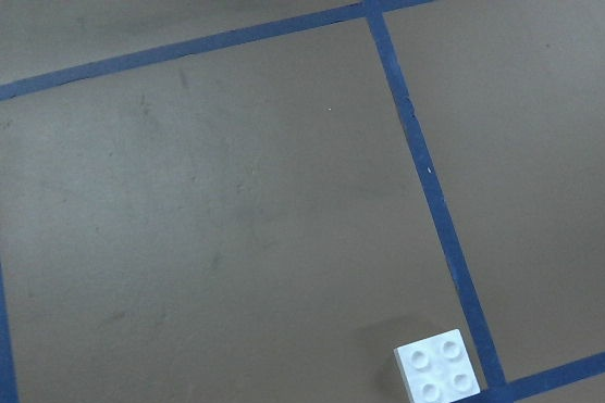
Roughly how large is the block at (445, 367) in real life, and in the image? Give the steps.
Actual size ≈ 3.3 cm
Edge pixels: (404, 381), (469, 360)
Size in pixels = √((469 - 404)² + (381 - 360)²) = 68 px
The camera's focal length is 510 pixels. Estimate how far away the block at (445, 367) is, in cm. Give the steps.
Depth = focal length · actual size / size in pixels = 510 · 3.3 / 68 = 24.8 cm
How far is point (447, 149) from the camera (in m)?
0.289
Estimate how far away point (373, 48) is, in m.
0.302
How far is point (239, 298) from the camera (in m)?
0.268
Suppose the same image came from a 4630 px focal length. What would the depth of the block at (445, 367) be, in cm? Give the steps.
Depth = focal length · actual size / size in pixels = 4630 · 3.3 / 68 = 224.7 cm
